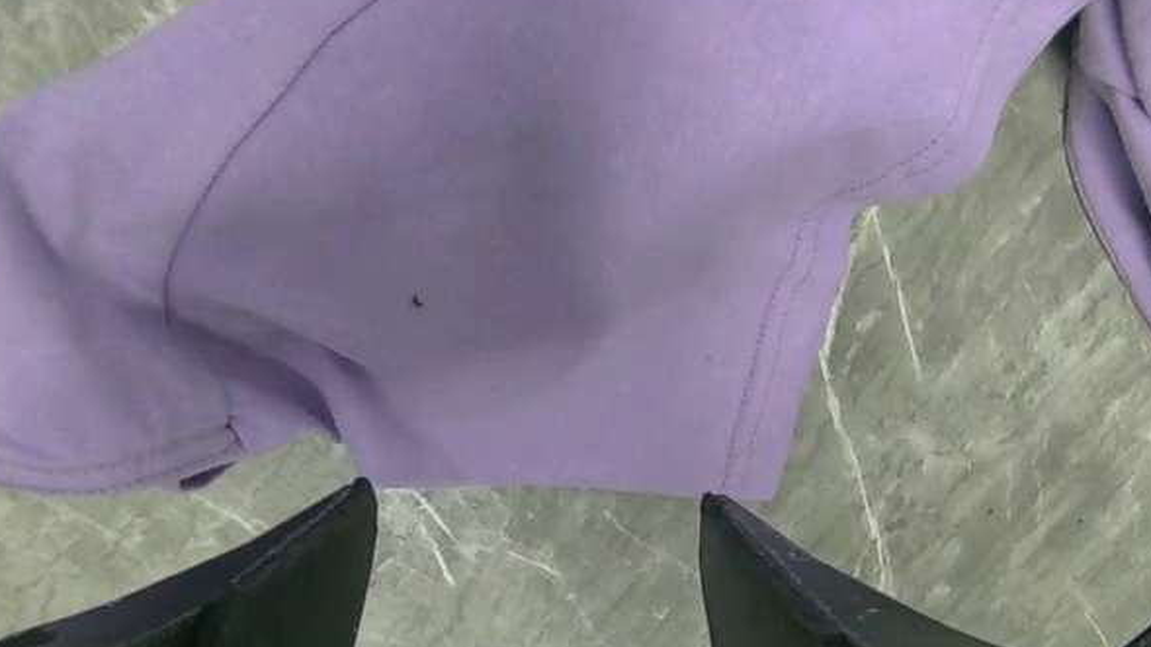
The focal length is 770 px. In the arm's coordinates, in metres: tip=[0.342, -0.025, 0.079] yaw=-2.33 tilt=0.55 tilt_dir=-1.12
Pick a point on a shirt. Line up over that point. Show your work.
Shirt: pixel (532, 200)
Spot straight below the gripper: (501, 413)
Error right in the picture ≈ 0.006 m
Error up in the picture ≈ 0.055 m
Picture right, in the arm's axes = (cos(yaw), sin(yaw)) = (cos(-2.33), sin(-2.33)) = (-0.688, -0.725)
Picture up, in the arm's axes = (-sin(yaw), cos(yaw)) = (0.725, -0.688)
Move = error right × picture right + error up × picture up = 0.006 × (-0.688, -0.725) + 0.055 × (0.725, -0.688) = (0.036, -0.042) m
Target = tip + move = (0.342, -0.025) + (0.036, -0.042) = (0.378, -0.067) m
Distance to move = √(0.036² + (-0.042)²) = 0.055 m
Lined up before the move (within 0.02 m)? 0.055 ≥ 0.02, so no
